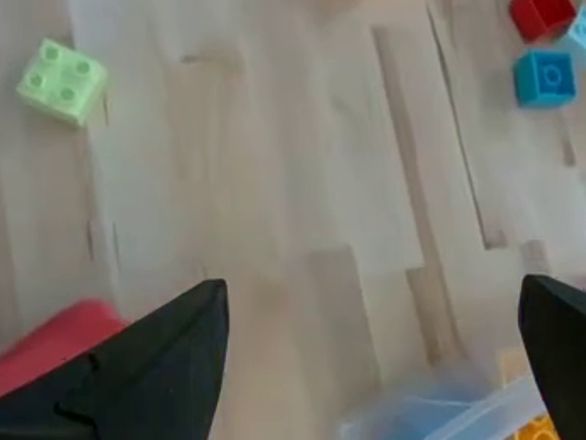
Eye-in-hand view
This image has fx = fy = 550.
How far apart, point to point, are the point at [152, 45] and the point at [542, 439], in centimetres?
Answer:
Straight line: 30.2cm.
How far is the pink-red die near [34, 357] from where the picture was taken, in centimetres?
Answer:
The depth is 21.1cm.
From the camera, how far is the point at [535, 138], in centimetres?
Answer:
Estimated at 36.6cm.
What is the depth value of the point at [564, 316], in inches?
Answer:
Close to 3.4in.
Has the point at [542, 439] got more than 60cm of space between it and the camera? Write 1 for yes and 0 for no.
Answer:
0
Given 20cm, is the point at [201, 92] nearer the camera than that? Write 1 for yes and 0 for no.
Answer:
0
